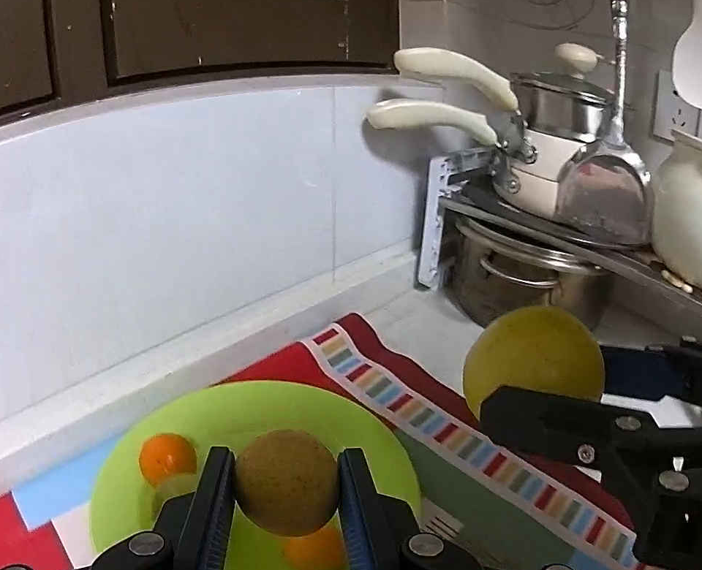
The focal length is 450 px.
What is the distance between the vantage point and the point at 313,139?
1.256 feet

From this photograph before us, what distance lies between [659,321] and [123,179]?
650 mm

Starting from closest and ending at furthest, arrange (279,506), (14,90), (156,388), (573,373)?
(279,506)
(573,373)
(14,90)
(156,388)

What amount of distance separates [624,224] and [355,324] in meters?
0.287

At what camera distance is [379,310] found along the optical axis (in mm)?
512

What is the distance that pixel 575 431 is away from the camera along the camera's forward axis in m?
0.105

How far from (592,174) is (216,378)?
1.284 feet

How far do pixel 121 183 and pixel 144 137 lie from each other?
35 mm

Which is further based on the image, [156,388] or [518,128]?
[518,128]

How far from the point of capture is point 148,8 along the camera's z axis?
0.286 m

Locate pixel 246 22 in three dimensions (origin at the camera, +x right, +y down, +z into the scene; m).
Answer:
(-0.086, -0.247, 0.357)

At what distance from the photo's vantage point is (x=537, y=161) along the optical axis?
417 mm

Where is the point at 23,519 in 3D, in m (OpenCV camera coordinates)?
(-0.229, 0.161, 0.222)

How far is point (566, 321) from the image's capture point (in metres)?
0.137

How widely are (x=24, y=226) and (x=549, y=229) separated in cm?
43.7

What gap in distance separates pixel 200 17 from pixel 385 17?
0.816ft

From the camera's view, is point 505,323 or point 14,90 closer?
point 505,323

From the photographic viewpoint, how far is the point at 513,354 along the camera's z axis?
0.134 m

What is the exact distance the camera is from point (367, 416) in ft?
1.089

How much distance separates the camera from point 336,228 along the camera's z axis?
0.444 metres

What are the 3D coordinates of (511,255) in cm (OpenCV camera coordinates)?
(15.8, -3.2, 42.1)

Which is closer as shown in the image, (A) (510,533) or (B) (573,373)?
(B) (573,373)

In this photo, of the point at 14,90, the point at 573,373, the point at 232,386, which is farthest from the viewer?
the point at 232,386
